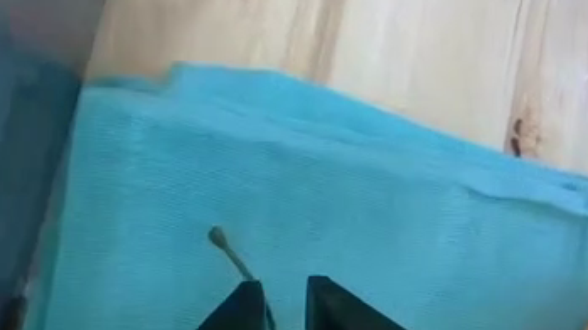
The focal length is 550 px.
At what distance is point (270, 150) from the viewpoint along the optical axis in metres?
0.12

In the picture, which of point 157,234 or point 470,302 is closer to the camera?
point 157,234

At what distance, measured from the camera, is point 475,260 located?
0.13 meters

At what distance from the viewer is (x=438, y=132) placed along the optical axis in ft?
0.46

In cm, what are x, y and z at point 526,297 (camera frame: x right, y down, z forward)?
(5.3, 3.1, 13.1)

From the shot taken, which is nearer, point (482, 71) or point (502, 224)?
point (502, 224)

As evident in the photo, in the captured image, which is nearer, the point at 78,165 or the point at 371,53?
the point at 78,165

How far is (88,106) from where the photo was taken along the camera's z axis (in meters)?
0.10

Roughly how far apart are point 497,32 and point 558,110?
2.6 cm

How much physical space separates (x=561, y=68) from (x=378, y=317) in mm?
102

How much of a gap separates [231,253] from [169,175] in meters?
0.02

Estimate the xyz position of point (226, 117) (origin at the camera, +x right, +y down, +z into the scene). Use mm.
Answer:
(-15, -10, 116)

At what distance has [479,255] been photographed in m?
0.13

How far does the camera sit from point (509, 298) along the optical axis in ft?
0.43

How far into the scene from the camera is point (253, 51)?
5.66 inches

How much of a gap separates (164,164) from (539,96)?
0.10 meters

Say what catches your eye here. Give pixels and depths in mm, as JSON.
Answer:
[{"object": "flat blue-green cloth mat", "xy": [395, 260], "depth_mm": 125}]

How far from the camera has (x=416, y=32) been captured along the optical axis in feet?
0.49
